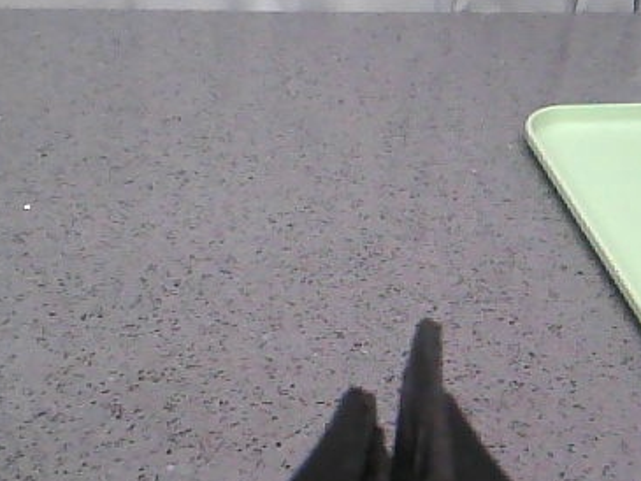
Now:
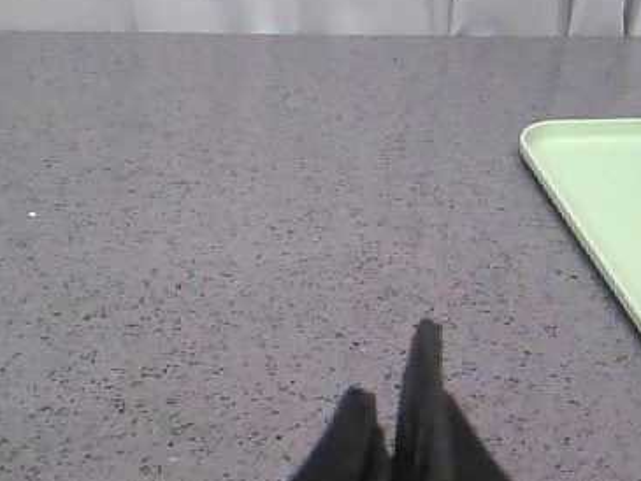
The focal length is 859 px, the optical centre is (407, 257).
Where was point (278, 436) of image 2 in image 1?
[278, 443]
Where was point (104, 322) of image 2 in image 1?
[101, 322]
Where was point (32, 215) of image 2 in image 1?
[27, 207]
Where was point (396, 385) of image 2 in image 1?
[397, 388]
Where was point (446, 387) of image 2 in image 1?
[449, 390]
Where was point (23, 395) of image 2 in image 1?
[19, 400]
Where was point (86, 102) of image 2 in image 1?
[83, 86]
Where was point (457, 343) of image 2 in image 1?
[460, 344]
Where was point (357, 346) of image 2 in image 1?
[358, 347]
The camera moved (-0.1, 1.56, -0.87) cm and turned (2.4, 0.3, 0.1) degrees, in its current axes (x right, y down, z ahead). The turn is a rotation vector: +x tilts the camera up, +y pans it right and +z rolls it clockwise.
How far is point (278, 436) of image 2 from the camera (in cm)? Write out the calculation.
In image 1: (278, 443)
Lens distortion: small
Corrected for the turn = (278, 443) rotated by (-2.4, -0.3, -0.1) degrees = (272, 481)
Shift in y = 481 − 436 = 45 px
Pixels from centre = 481 − 257 = 224 px
Depth = (focal length × move down − pixels from centre × move ahead) / shift = (859 × 1.56 − 224 × (-0.87)) / 45 = (1340.04 − (-194.88)) / 45 = 1534.92 / 45 = 34.1 cm
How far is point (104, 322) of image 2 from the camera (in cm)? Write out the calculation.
In image 1: (101, 322)
Lens distortion: small
Corrected for the turn = (101, 322) rotated by (-2.4, -0.3, -0.1) degrees = (95, 359)
Shift in y = 359 − 322 = 37 px
Pixels from centre = 359 − 257 = 102 px
Depth = (focal length × move down − pixels from centre × move ahead) / shift = (859 × 1.56 − 102 × (-0.87)) / 37 = (1340.04 − (-88.74)) / 37 = 1428.78 / 37 = 38.6 cm
